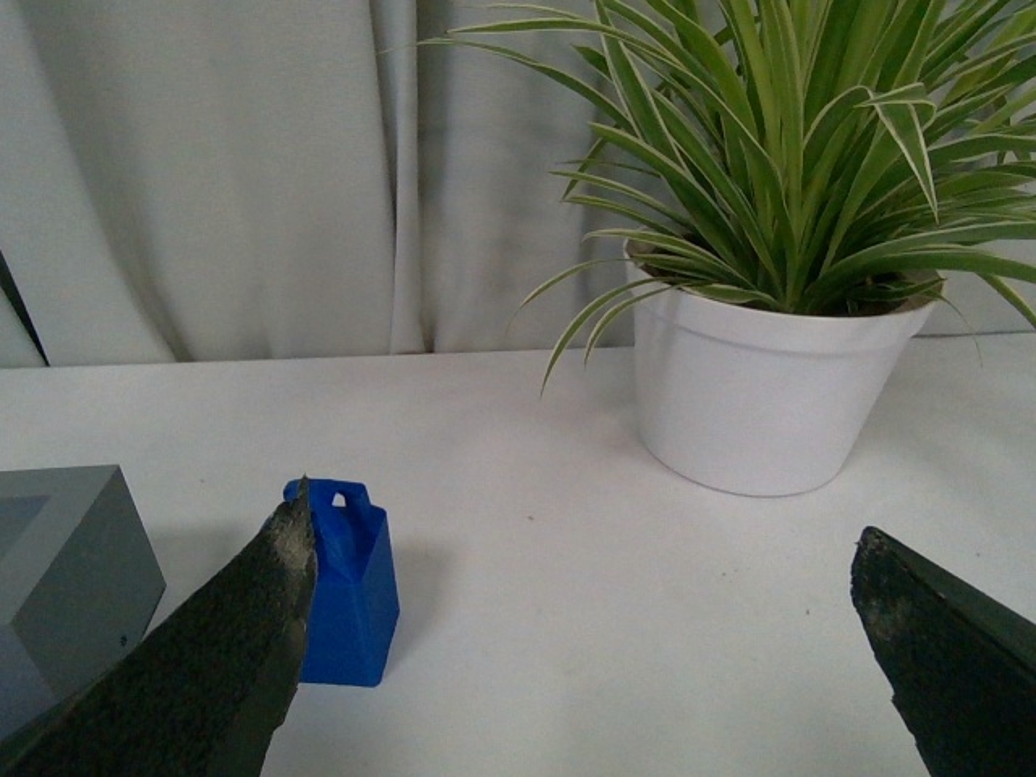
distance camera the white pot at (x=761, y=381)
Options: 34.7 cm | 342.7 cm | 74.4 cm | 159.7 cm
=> 34.7 cm
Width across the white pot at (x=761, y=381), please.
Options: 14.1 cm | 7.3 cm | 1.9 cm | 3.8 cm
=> 14.1 cm
